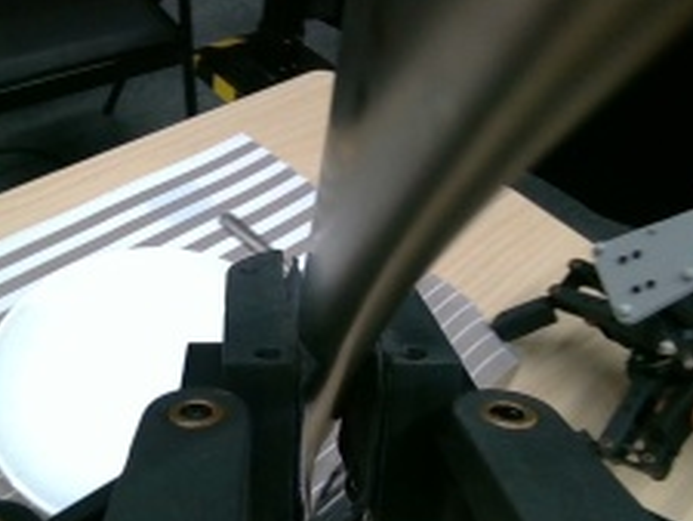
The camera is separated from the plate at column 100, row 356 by 40 cm.
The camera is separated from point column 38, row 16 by 102 cm.
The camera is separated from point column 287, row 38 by 166 cm.
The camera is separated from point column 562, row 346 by 49 cm.
